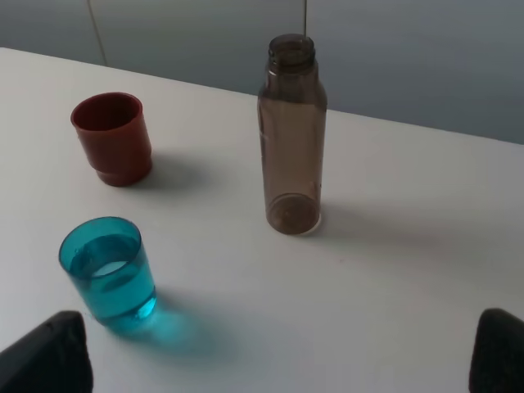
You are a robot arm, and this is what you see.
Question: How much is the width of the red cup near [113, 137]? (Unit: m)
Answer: 0.075 meters wide.

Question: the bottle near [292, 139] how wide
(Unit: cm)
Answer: I'd put it at 6.2 centimeters.

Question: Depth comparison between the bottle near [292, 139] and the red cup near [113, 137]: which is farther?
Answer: The red cup is further away.

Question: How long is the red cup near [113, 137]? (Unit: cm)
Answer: Looks like 11.4 centimeters.

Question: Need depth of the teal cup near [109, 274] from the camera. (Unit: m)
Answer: The teal cup near [109, 274] sits about 0.413 meters away.

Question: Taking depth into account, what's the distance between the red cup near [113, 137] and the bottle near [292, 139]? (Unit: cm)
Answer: Straight line: 22.5 centimeters.

